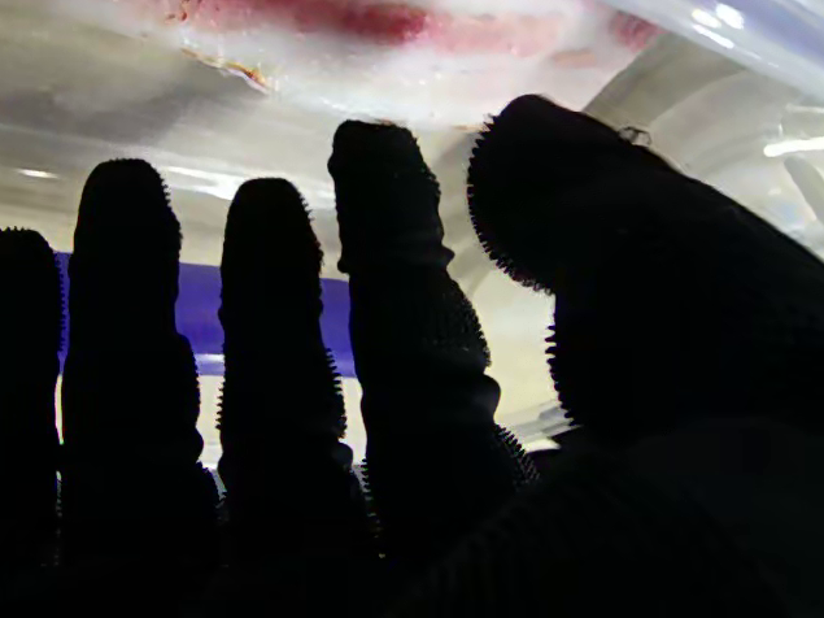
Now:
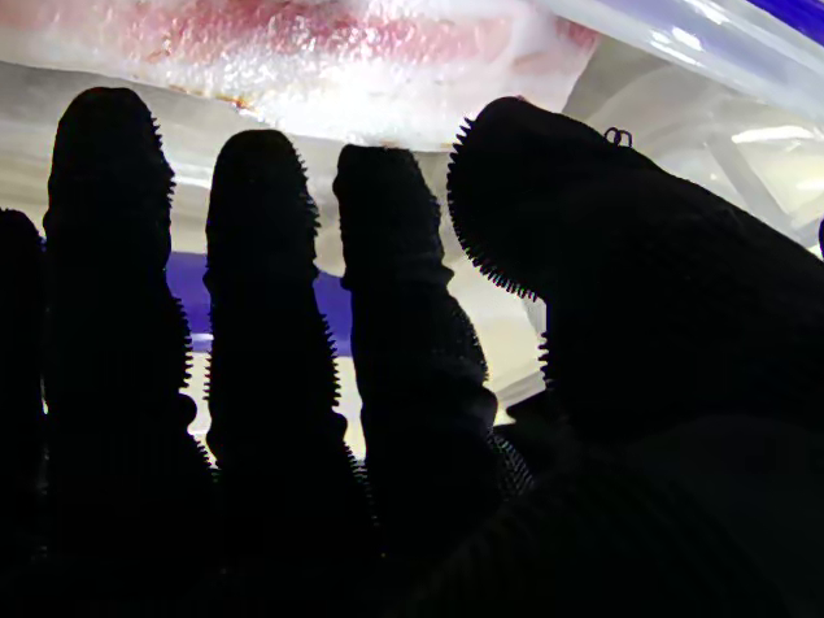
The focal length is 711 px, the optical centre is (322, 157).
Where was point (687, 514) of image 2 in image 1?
on the gripper
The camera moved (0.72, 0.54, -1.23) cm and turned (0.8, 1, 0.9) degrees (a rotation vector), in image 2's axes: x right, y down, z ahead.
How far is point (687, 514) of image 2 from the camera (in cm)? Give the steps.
Match in image 1: it moves with the camera, so can't triangulate
Estimated depth: about 4.8 cm
